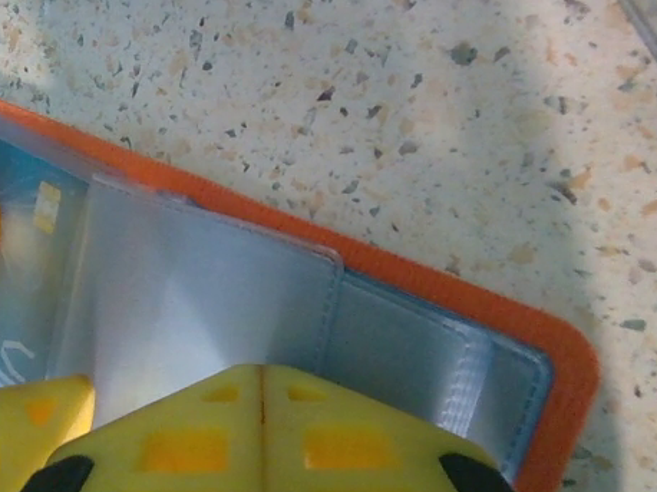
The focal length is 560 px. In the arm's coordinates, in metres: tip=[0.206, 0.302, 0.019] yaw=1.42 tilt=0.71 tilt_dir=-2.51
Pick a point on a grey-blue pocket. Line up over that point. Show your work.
Grey-blue pocket: pixel (426, 355)
Where the gripper would land: (289, 380)
Offset right in the image ≈ 0.025 m
Offset up in the image ≈ 0.008 m
Image right, in the arm's axes = (cos(yaw), sin(yaw)) = (cos(1.42), sin(1.42)) = (0.150, 0.989)
Image up, in the arm's axes = (-sin(yaw), cos(yaw)) = (-0.989, 0.150)
Move = offset right × image right + offset up × image up = 0.025 × (0.150, 0.989) + 0.008 × (-0.989, 0.150) = (-0.004, 0.026) m
New position = tip + move = (0.206, 0.302) + (-0.004, 0.026) = (0.202, 0.328) m
Length of the move = √((-0.004)² + 0.026²) = 0.026 m
Lined up before moving (within 0.02 m)? 0.026 ≥ 0.02, so no
